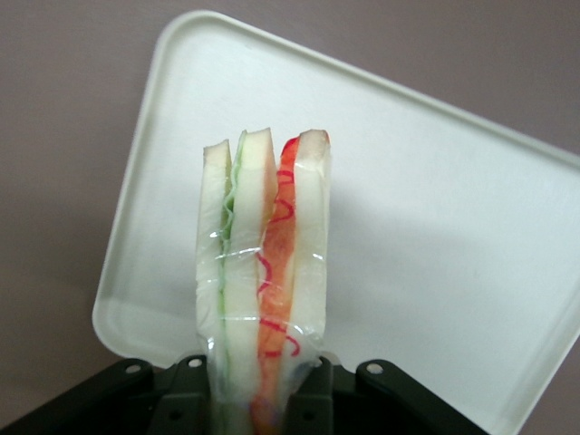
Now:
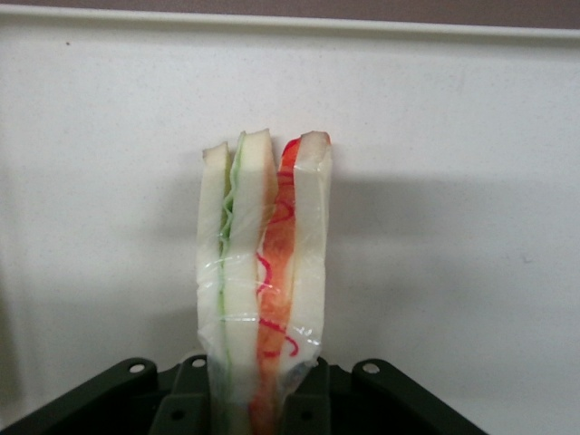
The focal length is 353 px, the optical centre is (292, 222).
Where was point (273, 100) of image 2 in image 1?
[361, 125]
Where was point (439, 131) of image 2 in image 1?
[452, 179]
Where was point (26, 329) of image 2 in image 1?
[143, 217]
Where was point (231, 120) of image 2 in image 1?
[331, 128]
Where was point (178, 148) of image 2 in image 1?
[291, 134]
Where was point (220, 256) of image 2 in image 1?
moved
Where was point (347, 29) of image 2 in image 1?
[420, 99]
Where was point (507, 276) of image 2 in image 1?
[462, 284]
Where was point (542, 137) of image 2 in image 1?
[511, 203]
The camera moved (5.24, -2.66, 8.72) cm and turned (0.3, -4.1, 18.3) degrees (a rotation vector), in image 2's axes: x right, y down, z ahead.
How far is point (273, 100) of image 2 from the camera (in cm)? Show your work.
Same point in image 1: (361, 125)
Lens distortion: small
Without the rotation = (361, 125) rotated by (-0.3, 4.1, -18.3) degrees = (353, 105)
Shift in x = 353 - 273 = 80 px
Pixels from centre = 353 - 292 = 61 px
Depth = (focal length * move right - pixels from centre * move ahead) / shift = (353 * 5.24 - 61 * 8.72) / 80 = (1849.72 - 531.92) / 80 = 1317.8 / 80 = 16.5 cm
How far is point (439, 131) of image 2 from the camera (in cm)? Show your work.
Same point in image 1: (452, 179)
Lens distortion: small
Without the rotation = (452, 179) rotated by (-0.3, 4.1, -18.3) degrees = (461, 126)
Shift in x = 461 - 439 = 22 px
Pixels from centre = 461 - 292 = 169 px
Depth = (focal length * move right - pixels from centre * move ahead) / shift = (353 * 5.24 - 169 * 8.72) / 22 = (1849.72 - 1473.68) / 22 = 376.04 / 22 = 17.1 cm
